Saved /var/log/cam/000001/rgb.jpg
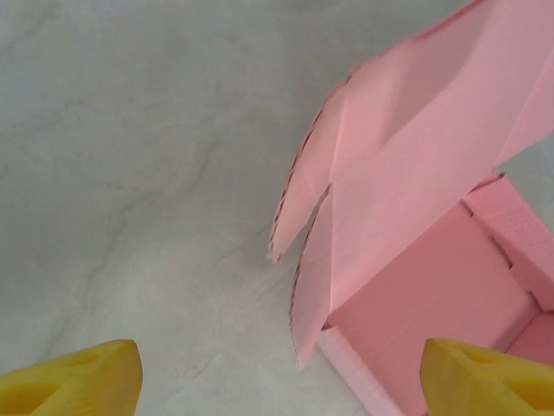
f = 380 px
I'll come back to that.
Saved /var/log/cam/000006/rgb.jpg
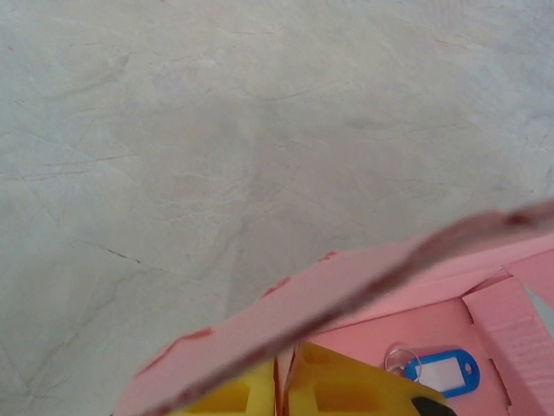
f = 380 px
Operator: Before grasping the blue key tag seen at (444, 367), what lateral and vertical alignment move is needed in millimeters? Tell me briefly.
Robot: Slide 92 millimeters to the right and 94 millimeters down.
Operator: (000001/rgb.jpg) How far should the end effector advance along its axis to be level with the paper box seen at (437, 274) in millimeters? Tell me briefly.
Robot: About 144 millimeters, forward only.
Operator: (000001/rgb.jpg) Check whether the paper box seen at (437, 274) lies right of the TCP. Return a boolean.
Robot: true
